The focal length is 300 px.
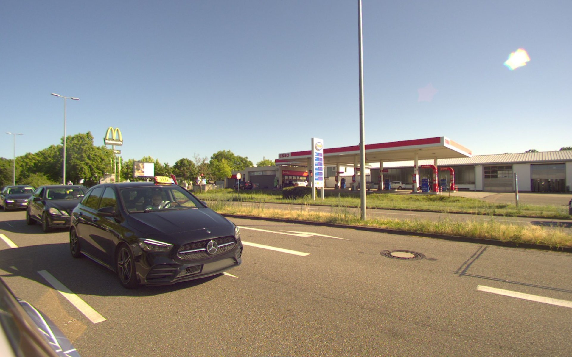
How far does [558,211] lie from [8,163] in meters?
76.0

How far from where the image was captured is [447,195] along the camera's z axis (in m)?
33.5

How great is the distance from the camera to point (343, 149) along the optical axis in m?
38.5

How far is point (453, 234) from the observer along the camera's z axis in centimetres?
751

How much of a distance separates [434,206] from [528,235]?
684 inches

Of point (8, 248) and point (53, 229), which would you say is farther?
point (53, 229)

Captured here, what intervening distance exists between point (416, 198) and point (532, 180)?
92.2 feet

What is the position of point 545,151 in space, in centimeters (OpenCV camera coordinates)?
(4449, -418, 5011)

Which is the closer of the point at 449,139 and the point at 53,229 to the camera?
the point at 53,229

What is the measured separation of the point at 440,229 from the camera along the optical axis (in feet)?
26.0

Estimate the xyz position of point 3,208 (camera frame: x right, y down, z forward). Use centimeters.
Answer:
(-1577, 173, 1686)

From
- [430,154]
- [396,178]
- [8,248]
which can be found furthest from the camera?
[396,178]

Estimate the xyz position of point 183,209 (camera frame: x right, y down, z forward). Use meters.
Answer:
(-1.68, 0.54, 5.13)

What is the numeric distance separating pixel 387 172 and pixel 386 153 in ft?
31.8

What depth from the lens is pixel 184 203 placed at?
246 inches

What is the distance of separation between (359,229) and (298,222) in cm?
229

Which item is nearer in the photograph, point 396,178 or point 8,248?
point 8,248

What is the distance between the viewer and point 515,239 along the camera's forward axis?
266 inches

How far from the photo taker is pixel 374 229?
28.8 feet

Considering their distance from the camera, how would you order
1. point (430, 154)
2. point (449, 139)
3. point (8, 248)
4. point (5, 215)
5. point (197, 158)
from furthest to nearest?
point (197, 158)
point (430, 154)
point (449, 139)
point (5, 215)
point (8, 248)

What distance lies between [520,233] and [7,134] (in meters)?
68.4

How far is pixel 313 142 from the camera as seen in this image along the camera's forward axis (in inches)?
1226

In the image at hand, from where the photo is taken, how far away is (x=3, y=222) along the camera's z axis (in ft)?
39.9
